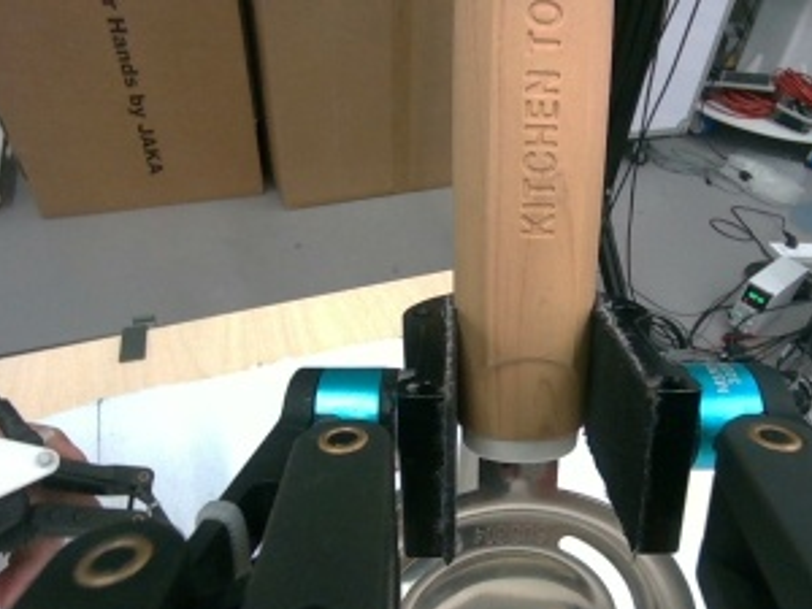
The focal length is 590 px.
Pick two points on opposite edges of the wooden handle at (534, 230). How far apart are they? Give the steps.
Actual size: about 2.3 cm
Endpoints: (455, 229), (596, 232)
Size in pixels = sqrt((596 - 455)^2 + (232 - 229)^2) = 141 px
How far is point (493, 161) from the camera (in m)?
0.09
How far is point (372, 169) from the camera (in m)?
1.91
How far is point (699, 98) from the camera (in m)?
2.48
